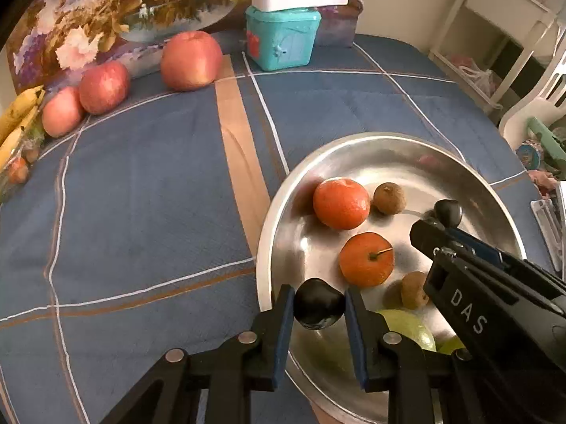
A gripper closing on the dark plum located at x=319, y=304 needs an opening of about 2.5 centimeters.
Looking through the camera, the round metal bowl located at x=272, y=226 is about 13.6 centimeters away.
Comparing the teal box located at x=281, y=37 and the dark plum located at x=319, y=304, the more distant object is the teal box.
